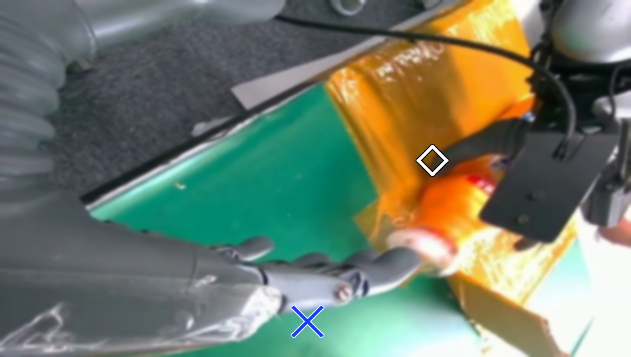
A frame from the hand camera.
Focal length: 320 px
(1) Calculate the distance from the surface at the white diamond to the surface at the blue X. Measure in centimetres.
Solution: The direct distance between the surface at the white diamond and the surface at the blue X works out to 18.2 cm.
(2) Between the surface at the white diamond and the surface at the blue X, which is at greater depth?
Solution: Of the pair the surface at the white diamond and the surface at the blue X, the one farther out is the surface at the white diamond.
